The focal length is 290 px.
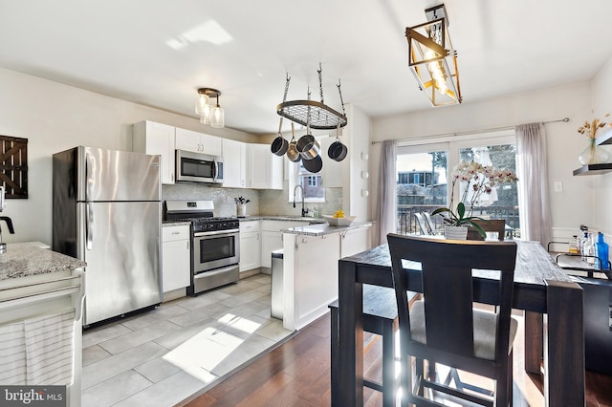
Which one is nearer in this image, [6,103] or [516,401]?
[516,401]

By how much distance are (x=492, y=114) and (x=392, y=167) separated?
1.39 m

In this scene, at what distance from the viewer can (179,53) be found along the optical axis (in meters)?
2.57

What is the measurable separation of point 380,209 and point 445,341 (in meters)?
3.31

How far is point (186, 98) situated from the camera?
3713mm

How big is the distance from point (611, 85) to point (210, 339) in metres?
4.30

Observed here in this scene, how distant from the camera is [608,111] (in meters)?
2.70

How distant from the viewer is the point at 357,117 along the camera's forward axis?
161 inches

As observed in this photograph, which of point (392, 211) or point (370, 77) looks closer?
point (370, 77)

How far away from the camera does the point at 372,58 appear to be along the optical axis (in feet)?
8.77

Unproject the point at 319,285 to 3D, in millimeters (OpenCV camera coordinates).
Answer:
(147, 867, 3076)

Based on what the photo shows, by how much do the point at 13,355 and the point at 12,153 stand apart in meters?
2.45

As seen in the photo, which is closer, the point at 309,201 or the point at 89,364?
the point at 89,364

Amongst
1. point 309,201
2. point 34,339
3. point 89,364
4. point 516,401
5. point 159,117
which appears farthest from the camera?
point 309,201

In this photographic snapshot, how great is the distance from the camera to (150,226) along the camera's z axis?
3.23 m

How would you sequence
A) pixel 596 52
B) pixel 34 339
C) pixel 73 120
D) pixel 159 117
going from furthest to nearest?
pixel 159 117
pixel 73 120
pixel 596 52
pixel 34 339

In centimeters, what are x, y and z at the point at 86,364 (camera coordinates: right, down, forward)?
(-165, 121, 219)

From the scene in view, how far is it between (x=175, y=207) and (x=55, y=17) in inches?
97.1

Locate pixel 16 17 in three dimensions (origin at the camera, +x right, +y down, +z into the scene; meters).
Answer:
(-2.07, -1.33, 2.08)

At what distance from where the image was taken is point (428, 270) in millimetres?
1104

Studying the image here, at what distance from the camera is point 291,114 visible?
288 centimetres

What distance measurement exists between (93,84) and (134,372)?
3014mm

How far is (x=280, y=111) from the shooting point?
8.14 feet
